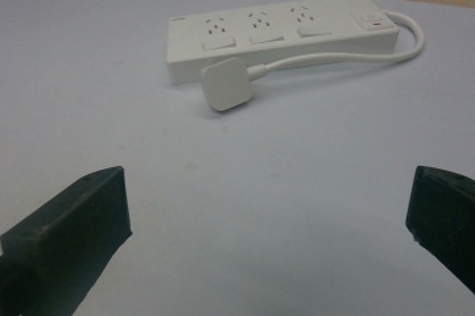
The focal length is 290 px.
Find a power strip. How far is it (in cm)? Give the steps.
Pixel: (261, 34)
Endpoints: (168, 51), (390, 20)
Apparent size = √((390 - 168)² + (51 - 20)²) = 224 px
Real size ≈ 20.7 cm
Distance from the camera = focal length · real size / apparent size = 290 · 20.7 / 224 = 26.8 cm
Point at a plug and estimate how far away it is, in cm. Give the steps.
Pixel: (224, 77)
Endpoints: (205, 92), (250, 77)
Apparent size = √((250 - 205)² + (92 - 77)²) = 47 px
Real size ≈ 3.8 cm
Distance from the camera = focal length · real size / apparent size = 290 · 3.8 / 47 = 23.4 cm
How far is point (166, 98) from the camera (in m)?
0.256
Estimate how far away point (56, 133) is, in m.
0.235
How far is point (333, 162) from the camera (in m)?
0.199
